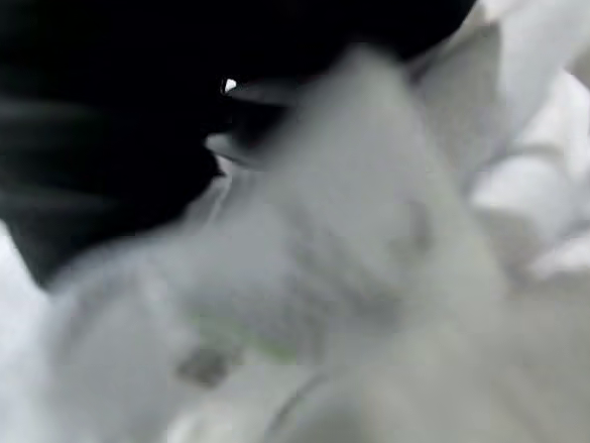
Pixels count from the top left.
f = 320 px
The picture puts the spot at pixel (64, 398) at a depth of 0.084 meters.
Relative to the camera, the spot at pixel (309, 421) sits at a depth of 0.085 meters.
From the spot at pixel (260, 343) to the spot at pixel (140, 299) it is 0.034 meters.
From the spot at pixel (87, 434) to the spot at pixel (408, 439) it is 0.082 meters.
